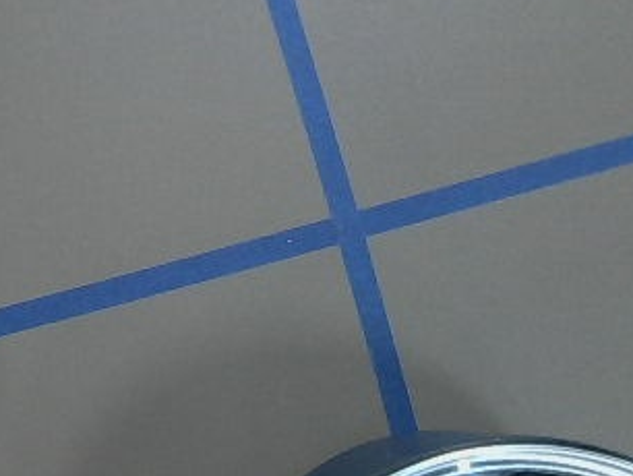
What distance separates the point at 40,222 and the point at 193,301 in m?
0.062

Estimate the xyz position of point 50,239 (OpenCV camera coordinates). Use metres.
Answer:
(-0.096, 0.000, 0.340)

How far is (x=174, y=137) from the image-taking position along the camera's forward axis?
0.351 m

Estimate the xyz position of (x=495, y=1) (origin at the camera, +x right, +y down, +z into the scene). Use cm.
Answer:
(6.4, -8.6, 37.5)

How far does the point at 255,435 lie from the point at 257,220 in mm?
78

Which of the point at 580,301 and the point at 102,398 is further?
the point at 580,301

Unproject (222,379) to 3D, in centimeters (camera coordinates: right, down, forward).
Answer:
(-3.4, 5.1, 34.5)

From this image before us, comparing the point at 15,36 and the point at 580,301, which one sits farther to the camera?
the point at 580,301

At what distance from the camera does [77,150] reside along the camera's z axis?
34.5 centimetres

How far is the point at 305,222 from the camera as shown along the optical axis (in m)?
0.356

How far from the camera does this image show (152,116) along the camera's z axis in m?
0.351

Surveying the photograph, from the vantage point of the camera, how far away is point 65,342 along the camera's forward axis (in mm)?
337

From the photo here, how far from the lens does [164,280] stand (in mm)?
345

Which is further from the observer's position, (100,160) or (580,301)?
(580,301)

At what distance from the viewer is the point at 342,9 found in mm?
366

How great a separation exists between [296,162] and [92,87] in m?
0.079

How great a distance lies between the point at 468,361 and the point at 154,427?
0.386 ft

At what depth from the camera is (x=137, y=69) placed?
0.351 m

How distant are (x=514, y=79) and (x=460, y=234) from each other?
61mm

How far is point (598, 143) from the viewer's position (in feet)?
1.234

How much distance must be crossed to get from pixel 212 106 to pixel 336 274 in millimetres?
76
